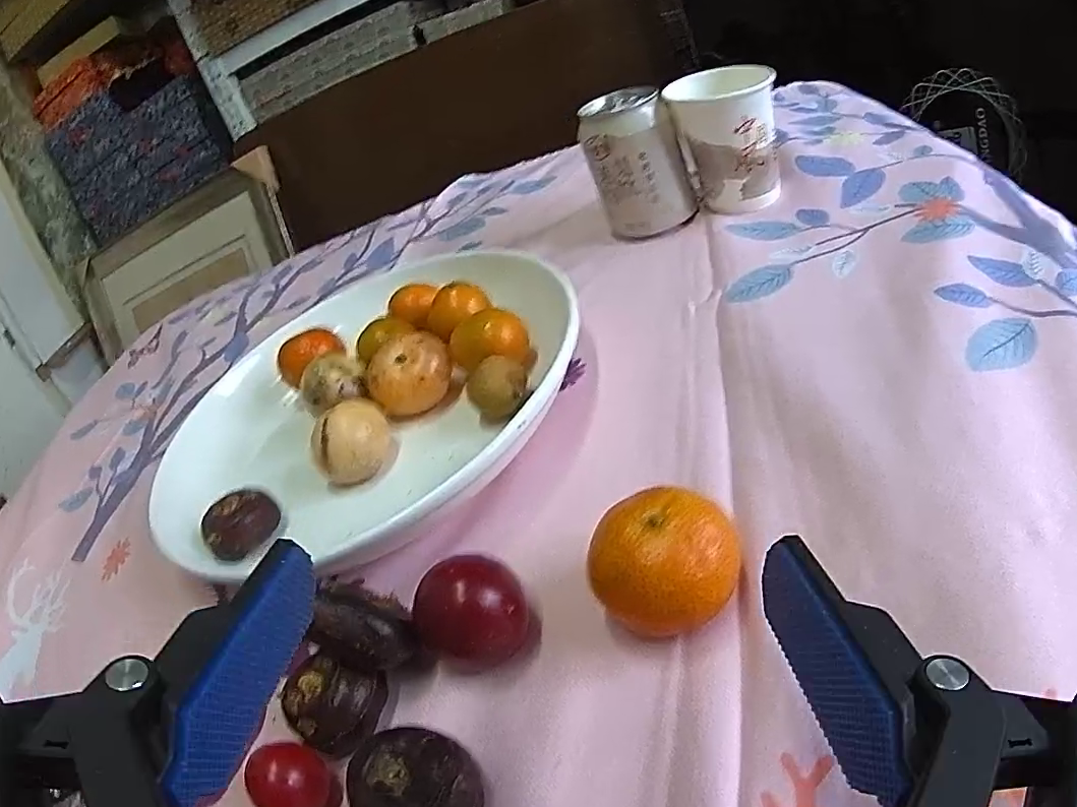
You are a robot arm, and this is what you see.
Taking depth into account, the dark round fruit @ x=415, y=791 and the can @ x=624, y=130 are thirty-six centimetres apart.
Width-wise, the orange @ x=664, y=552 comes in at five centimetres.
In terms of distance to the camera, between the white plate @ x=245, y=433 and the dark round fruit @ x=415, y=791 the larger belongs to the white plate.
